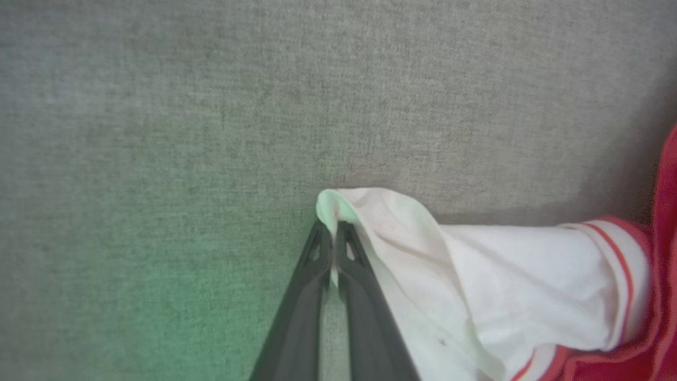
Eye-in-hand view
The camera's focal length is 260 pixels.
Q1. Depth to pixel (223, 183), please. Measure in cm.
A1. 8.6

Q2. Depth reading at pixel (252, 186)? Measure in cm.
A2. 8.7

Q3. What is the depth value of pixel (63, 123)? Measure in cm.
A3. 7.6

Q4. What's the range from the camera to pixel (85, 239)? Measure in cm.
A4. 8.1

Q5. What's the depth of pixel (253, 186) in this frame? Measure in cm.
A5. 8.7

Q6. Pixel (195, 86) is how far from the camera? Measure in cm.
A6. 8.1

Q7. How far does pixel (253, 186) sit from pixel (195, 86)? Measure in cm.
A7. 3.6

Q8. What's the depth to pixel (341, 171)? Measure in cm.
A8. 9.2

